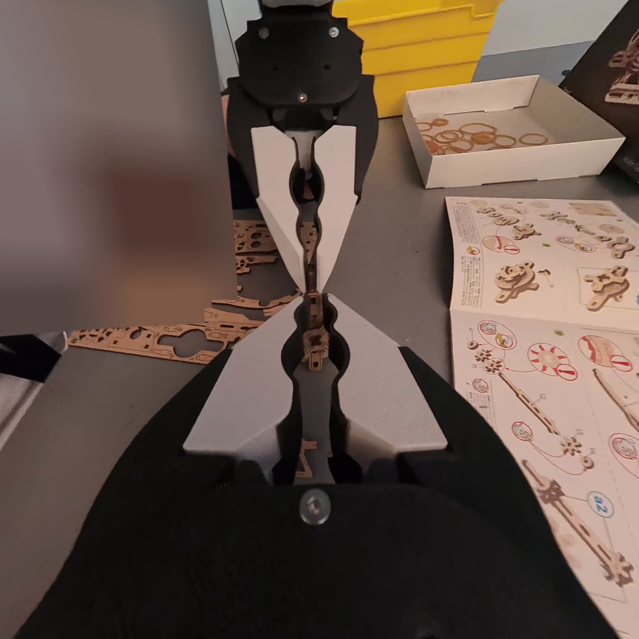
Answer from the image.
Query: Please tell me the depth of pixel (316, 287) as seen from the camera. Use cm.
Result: 16.9 centimeters
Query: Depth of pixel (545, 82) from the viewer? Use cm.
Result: 33.4 centimeters
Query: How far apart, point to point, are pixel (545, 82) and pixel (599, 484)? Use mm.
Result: 451 millimeters
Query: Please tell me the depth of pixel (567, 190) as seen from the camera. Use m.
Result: 0.260 meters
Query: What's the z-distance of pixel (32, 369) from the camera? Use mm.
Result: 207 millimeters
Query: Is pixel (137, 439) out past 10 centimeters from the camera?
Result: No
